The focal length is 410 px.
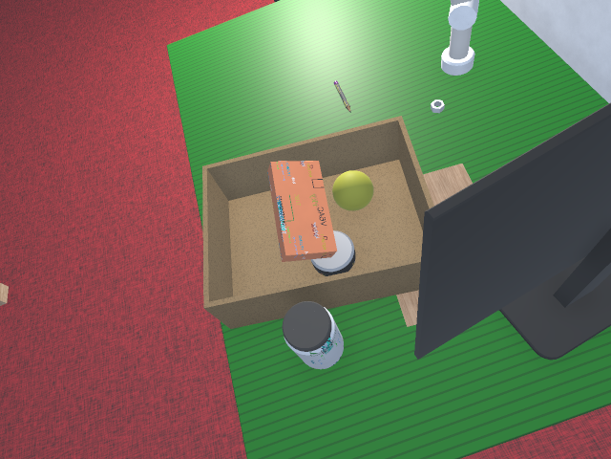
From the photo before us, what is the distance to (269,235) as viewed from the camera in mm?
850

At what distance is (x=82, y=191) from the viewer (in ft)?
6.653

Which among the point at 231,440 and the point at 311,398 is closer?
the point at 311,398

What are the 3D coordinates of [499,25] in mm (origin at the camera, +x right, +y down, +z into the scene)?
(477, -500, 1012)

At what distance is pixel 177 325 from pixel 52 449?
0.574 metres

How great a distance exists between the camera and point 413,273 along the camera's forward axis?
2.177 ft

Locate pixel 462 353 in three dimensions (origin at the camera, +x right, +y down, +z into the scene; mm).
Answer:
(254, 200, 667)

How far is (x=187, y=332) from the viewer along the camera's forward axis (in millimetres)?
1543

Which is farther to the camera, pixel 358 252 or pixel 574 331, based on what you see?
pixel 358 252

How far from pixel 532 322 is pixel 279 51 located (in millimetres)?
914

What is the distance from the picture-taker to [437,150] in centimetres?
87.0

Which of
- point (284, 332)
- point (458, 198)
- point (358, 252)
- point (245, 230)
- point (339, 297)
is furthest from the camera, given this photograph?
point (245, 230)

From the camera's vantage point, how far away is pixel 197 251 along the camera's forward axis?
171.1 centimetres

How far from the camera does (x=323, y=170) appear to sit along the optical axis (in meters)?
0.873

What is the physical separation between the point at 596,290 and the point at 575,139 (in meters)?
0.544

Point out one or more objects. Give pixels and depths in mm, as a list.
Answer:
- box (301,210): 735 mm
- jar (313,335): 598 mm

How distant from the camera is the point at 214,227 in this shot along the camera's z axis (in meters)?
0.783

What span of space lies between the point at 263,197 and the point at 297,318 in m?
0.361
